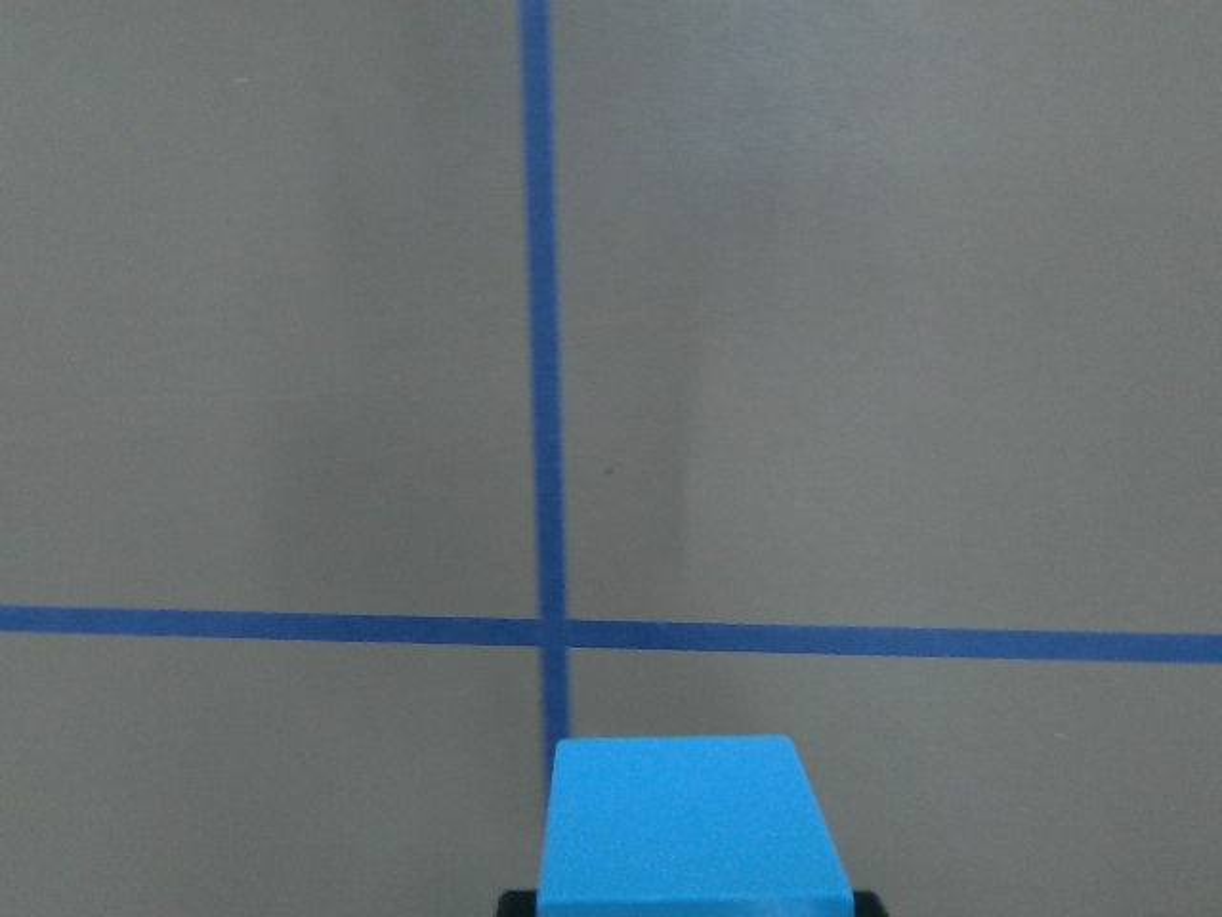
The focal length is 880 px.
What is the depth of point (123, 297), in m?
0.310
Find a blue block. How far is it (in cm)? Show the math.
Position in the image: (663, 826)
Endpoints: (547, 826), (825, 826)
Apparent size = 825 - 547 = 278 px
Actual size ≈ 4.6 cm
Distance from the camera = focal length * actual size / apparent size = 880 * 4.6 / 278 = 14.6 cm
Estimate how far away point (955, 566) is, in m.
0.295
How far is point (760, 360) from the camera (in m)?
0.294
